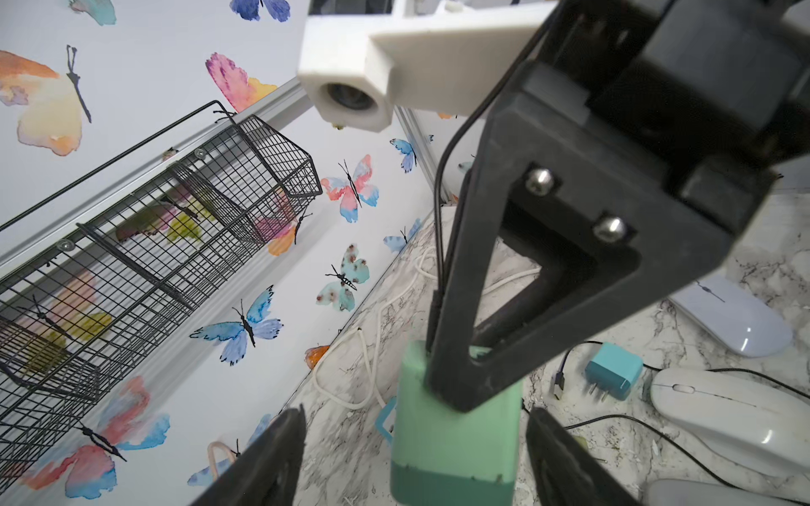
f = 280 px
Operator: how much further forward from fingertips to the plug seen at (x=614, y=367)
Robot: About 0.166 metres.
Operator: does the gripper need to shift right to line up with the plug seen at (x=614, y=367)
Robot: Yes.
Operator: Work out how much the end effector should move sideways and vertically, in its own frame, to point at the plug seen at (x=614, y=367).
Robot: 0.227 metres right / 0.155 metres down.
